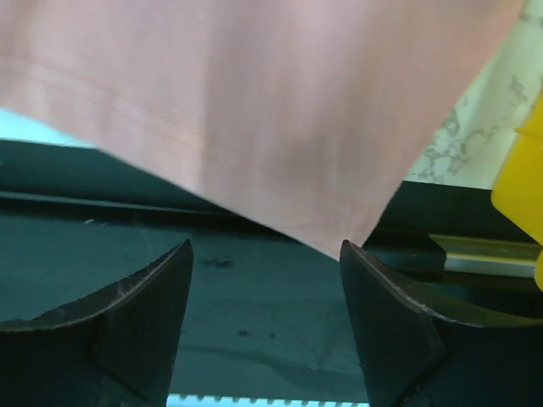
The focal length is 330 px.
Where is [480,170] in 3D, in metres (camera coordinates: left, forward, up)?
(-0.096, 0.149, 0.015)

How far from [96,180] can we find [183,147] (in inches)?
1.73

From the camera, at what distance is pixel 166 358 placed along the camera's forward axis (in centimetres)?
11.0

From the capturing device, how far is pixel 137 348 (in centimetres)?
8.6

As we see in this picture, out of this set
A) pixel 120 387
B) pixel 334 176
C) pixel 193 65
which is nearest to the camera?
pixel 120 387

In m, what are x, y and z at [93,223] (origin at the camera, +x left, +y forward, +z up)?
(0.082, 0.153, -0.009)

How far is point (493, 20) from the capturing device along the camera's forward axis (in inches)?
4.85

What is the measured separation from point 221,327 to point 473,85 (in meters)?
0.17

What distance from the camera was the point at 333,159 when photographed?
145 mm

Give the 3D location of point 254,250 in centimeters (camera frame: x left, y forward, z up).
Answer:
(0.7, 16.2, -2.2)

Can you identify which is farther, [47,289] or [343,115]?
[47,289]

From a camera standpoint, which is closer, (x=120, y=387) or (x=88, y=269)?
(x=120, y=387)

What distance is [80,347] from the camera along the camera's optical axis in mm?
61

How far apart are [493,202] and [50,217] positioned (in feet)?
0.67

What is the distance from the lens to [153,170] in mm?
143

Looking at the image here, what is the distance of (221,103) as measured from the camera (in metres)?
0.13

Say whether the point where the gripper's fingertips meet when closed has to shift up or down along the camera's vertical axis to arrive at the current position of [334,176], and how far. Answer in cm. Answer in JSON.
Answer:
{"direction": "up", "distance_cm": 3.3}

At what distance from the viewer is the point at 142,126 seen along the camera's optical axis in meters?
0.14

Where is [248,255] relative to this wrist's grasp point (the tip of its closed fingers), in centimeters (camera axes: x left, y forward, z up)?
(0.9, 1.4, -0.4)

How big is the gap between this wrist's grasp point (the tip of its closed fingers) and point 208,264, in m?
0.03

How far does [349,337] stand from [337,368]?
24 mm

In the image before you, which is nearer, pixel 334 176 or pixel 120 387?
pixel 120 387

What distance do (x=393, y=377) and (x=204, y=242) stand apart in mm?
100

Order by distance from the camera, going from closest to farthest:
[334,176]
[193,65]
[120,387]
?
[120,387], [193,65], [334,176]

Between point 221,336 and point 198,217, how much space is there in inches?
2.82

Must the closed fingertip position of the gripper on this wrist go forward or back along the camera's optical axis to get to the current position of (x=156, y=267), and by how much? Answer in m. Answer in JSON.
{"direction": "back", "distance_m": 0.037}

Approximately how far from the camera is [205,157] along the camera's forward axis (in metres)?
0.14
